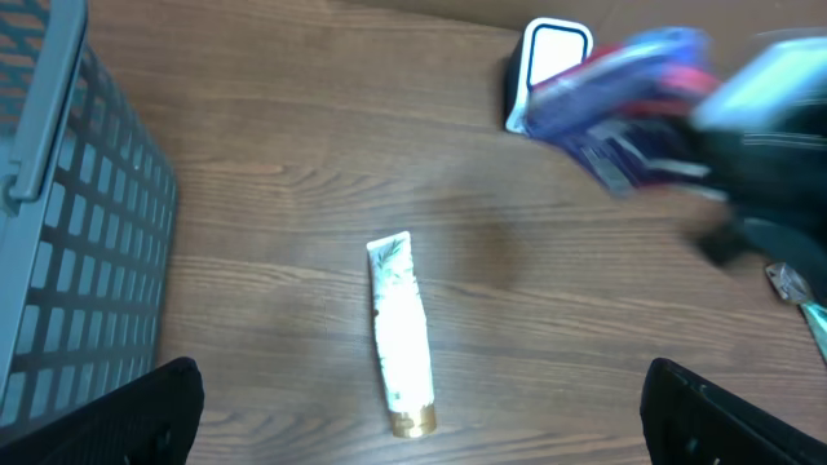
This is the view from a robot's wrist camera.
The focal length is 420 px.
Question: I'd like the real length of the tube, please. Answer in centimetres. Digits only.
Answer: 21.3

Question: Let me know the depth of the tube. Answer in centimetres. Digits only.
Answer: 44.4

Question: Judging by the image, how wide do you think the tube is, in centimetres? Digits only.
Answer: 5.3

